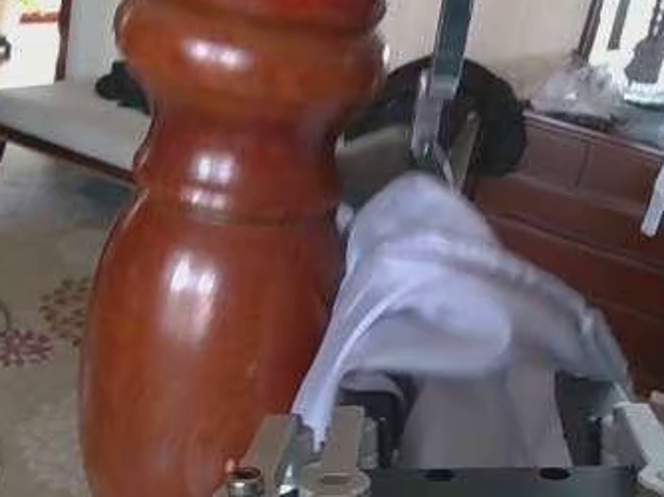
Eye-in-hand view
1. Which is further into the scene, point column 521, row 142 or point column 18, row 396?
Point column 521, row 142
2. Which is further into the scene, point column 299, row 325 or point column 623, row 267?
Point column 623, row 267
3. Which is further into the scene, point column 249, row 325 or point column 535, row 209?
Point column 535, row 209
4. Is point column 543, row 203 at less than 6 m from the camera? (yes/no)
Yes
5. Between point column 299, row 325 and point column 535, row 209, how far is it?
2.71 m
